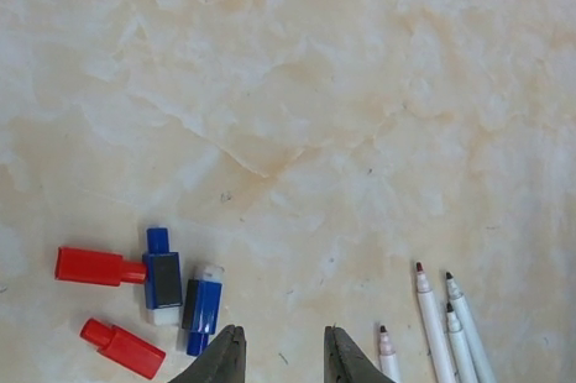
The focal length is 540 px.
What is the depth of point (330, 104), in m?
0.28
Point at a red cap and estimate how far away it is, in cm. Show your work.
Location: (115, 342)
Edges: (83, 326), (158, 366)
Size in the image = √((158 - 83)² + (366 - 326)²) = 85 px
Actual size ≈ 3.4 cm
Depth = focal length · actual size / size in the image = 540 · 3.4 / 85 = 21.6 cm
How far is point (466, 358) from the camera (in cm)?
32.1
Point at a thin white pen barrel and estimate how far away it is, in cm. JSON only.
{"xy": [461, 352], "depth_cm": 31.9}
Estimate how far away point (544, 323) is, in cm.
36.9
